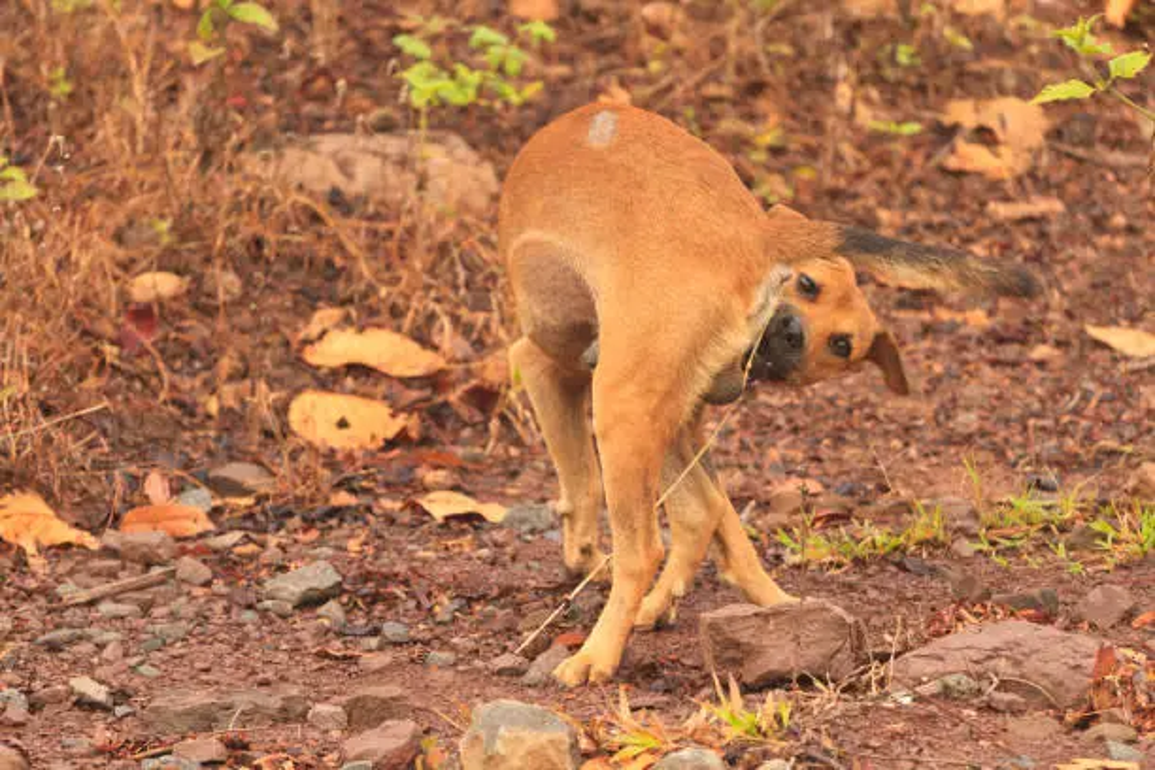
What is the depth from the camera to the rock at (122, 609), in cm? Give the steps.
Edges: (96, 609), (141, 609)
Real size across the view: about 13.9 cm
Size in the image = 141 - 96 = 45 px
Focal length: about 3480 px
Distance from the camera = focal length * real size / size in the image = 3480 * 13.9 / 45 = 1074.9 cm
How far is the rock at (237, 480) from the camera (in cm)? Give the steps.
Edges: (206, 479), (275, 479)
Real size across the view: about 26.3 cm
Size in the image = 275 - 206 = 69 px
Distance from the camera = focal length * real size / size in the image = 3480 * 26.3 / 69 = 1326.4 cm
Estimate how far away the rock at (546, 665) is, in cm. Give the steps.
Edges: (560, 644), (530, 686)
Real size across the view: about 14.2 cm
Size in the image = sqrt((560 - 530)^2 + (686 - 644)^2) = 52 px
Distance from the camera = focal length * real size / size in the image = 3480 * 14.2 / 52 = 950.3 cm
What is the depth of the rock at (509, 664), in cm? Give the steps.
Edges: (488, 663), (529, 665)
Real size across the view: about 11.7 cm
Size in the image = sqrt((529 - 488)^2 + (665 - 663)^2) = 41 px
Distance from the camera = focal length * real size / size in the image = 3480 * 11.7 / 41 = 993.1 cm
